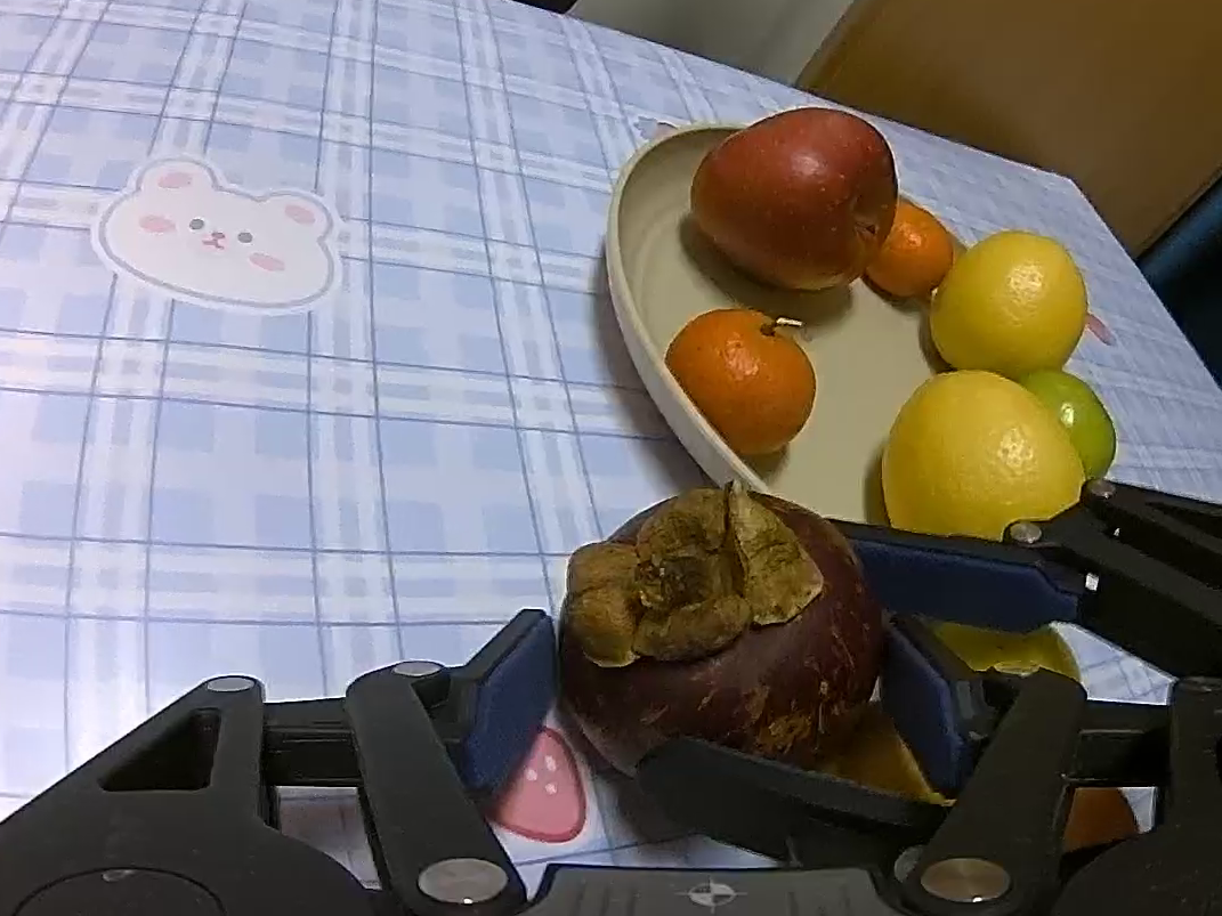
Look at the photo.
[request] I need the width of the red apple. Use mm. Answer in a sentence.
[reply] The estimated width of the red apple is 61mm.
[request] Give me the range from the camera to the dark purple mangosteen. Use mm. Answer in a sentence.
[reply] The dark purple mangosteen has a depth from the camera of 130mm.
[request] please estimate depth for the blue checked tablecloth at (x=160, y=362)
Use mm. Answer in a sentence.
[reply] The blue checked tablecloth lies at roughly 163mm from the camera.
